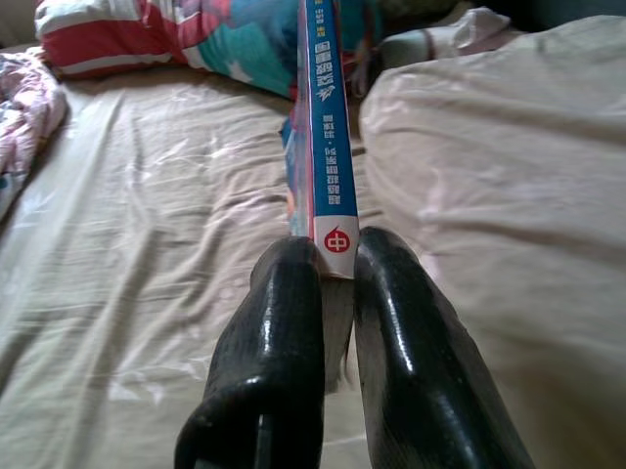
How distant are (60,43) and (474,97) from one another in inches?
37.21

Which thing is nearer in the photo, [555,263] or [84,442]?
[555,263]

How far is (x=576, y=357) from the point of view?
252 millimetres

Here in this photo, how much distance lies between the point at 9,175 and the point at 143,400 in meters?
0.524

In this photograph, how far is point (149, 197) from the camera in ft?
2.067

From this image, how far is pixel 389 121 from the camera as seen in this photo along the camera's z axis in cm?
49.7

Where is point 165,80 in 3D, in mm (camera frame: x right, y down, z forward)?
(-325, -342, 879)

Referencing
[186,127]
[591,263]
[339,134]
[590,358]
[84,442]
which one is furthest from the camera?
[186,127]

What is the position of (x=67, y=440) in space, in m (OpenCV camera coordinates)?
(-0.237, 0.207, 0.382)

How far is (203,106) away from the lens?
30.86 inches

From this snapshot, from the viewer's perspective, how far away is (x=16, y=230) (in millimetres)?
628

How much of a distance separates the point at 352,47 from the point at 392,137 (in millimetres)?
227

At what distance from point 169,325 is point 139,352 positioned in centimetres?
4.2

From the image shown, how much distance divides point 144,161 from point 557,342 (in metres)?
0.672

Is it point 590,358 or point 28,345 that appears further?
point 28,345

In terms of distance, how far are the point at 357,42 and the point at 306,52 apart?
53.8cm

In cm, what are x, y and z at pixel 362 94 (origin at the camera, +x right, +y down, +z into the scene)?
(9.2, -23.5, 66.4)

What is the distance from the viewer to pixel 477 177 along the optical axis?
1.241 feet

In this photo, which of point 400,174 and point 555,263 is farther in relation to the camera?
point 400,174

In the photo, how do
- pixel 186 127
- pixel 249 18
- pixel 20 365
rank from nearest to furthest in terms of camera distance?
pixel 20 365
pixel 249 18
pixel 186 127

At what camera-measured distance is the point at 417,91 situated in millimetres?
493

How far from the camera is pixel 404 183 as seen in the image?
435 millimetres

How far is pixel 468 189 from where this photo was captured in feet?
1.228
